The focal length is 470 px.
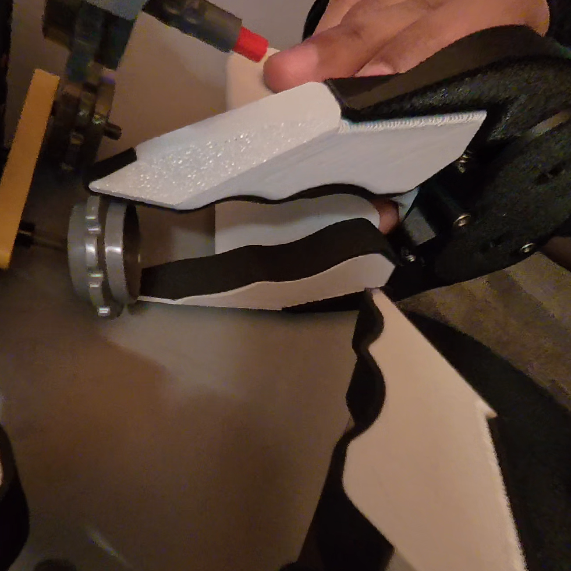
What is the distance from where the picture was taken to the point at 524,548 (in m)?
0.070

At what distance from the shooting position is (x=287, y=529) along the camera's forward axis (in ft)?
0.534

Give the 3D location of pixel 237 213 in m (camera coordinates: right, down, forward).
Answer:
(-0.021, -0.027, 0.187)

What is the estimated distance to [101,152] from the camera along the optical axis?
0.582 feet

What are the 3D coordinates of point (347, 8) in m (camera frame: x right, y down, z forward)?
(0.017, -0.092, 0.176)

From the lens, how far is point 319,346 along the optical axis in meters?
0.204

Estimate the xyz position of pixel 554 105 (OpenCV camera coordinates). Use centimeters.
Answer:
(6.5, -4.4, 14.3)

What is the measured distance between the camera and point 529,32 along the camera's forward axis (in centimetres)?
13.5

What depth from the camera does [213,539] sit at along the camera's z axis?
0.146m

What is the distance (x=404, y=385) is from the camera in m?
0.098

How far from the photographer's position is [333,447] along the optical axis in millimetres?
189

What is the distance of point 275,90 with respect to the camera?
5.93 inches
